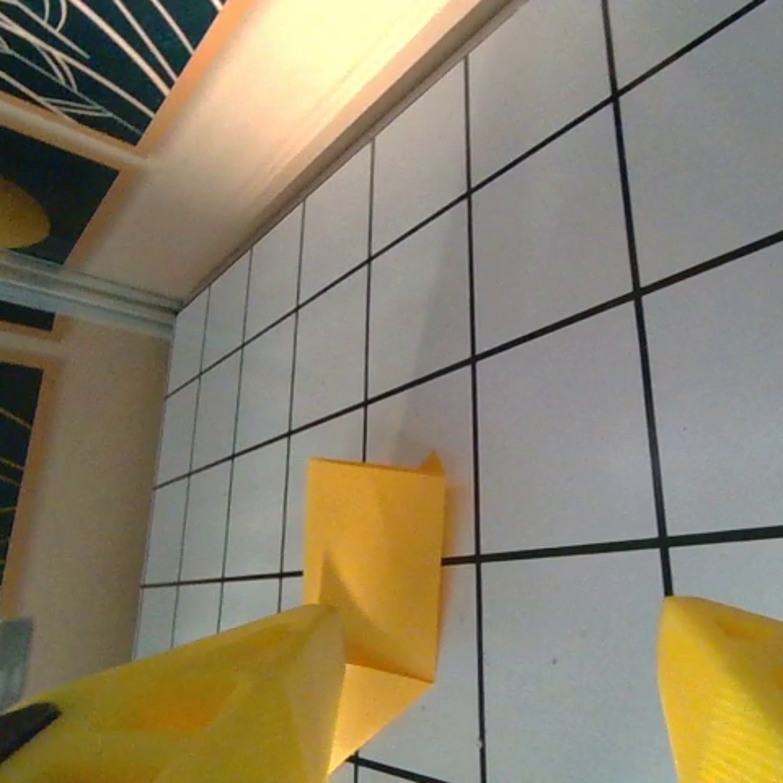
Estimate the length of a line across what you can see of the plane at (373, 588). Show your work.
Actual size ≈ 14.2 cm
Opposite edges: (370, 737), (377, 465)
Apparent size = √((377 - 370)² + (737 - 465)²) = 272 px
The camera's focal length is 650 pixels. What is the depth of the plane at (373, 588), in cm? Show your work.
Depth = focal length × actual size / apparent size = 650 × 14.2 / 272 = 33.9 cm
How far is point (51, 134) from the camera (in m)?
0.506
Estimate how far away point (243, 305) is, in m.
0.586
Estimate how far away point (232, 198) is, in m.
0.584
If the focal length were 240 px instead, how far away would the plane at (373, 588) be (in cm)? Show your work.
Depth = focal length × actual size / apparent size = 240 × 14.2 / 272 = 12.5 cm
